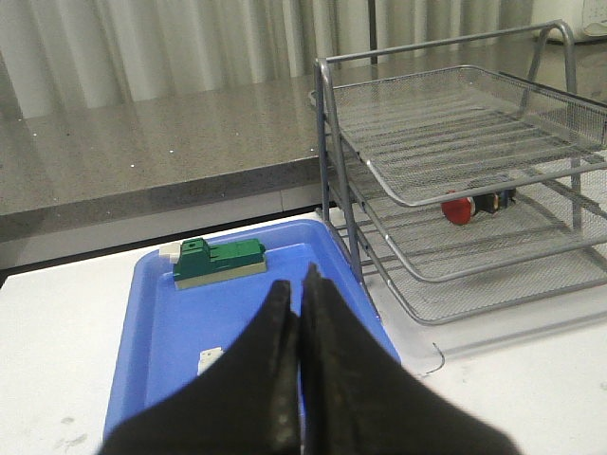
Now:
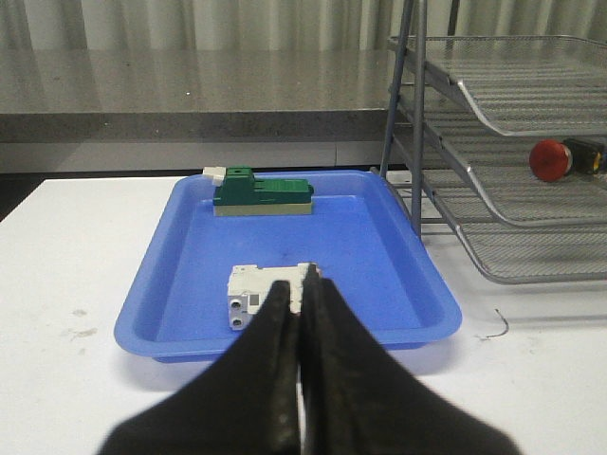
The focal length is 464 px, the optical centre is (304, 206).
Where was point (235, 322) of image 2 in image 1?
hidden
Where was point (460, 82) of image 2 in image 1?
[368, 162]
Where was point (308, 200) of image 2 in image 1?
[261, 259]
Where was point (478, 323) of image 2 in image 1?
[418, 361]
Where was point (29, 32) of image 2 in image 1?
out of view
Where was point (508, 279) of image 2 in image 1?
[437, 320]
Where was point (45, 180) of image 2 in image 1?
[8, 277]
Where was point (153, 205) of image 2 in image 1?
[117, 287]
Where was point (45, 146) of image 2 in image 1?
[3, 245]
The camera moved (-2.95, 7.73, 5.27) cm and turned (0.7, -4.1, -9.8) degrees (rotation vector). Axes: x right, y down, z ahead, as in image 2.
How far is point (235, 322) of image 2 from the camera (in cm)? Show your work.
Match in image 1: hidden, so can't triangulate
Depth by eye ≈ 37.3 cm
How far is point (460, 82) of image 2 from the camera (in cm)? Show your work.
Match in image 1: (368, 162)
Lens distortion: small
Corrected for the turn = (368, 162) rotated by (-0.7, 4.1, 9.8) degrees = (408, 182)
Shift in y = 182 - 82 = 100 px
Pixels from centre = 182 - 206 = -24 px
Depth = (focal length * move down - pixels from centre * move ahead) / shift = (464 * 7.73 - (-24) * 5.27) / 100 = (3586.72 - (-126.48)) / 100 = 3713.2 / 100 = 37.1 cm
